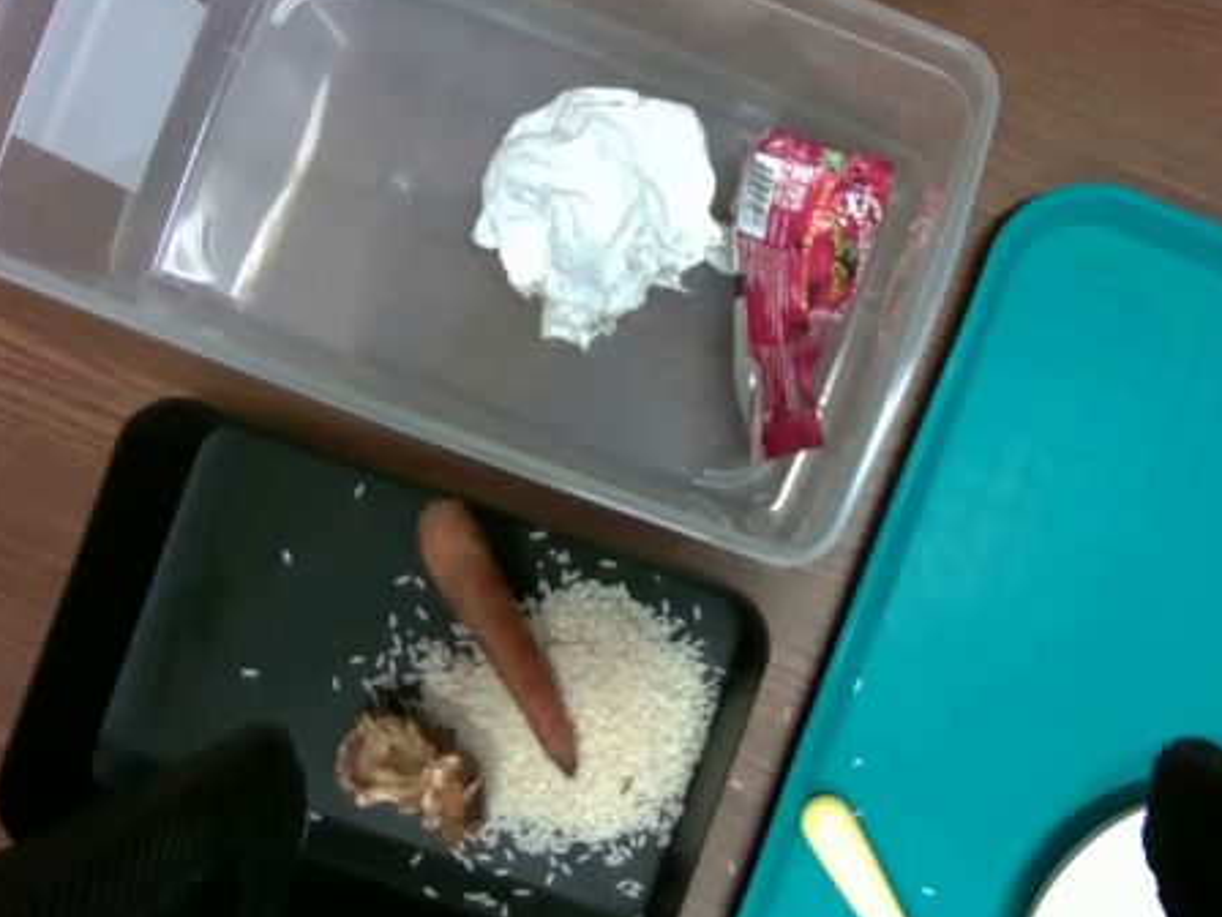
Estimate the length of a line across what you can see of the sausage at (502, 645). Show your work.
Actual size ≈ 12.7 cm
Endpoints: (430, 506), (571, 777)
Size in pixels = √((571 - 430)² + (777 - 506)²) = 305 px
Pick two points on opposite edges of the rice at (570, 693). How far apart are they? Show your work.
Actual size ≈ 11.2 cm
Endpoints: (533, 602), (631, 842)
Size in pixels = √((631 - 533)² + (842 - 602)²) = 259 px
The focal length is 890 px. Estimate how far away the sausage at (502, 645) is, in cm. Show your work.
Depth = focal length · actual size / size in pixels = 890 · 12.7 / 305 = 37.1 cm
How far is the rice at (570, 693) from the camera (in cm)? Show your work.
Depth = focal length · actual size / size in pixels = 890 · 11.2 / 259 = 38.5 cm
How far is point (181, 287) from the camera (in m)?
0.381
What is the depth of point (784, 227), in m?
0.366
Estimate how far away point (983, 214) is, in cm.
39.7
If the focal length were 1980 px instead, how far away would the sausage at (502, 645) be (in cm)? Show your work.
Depth = focal length · actual size / size in pixels = 1980 · 12.7 / 305 = 82.4 cm
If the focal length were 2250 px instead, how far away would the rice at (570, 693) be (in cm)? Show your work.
Depth = focal length · actual size / size in pixels = 2250 · 11.2 / 259 = 97.3 cm
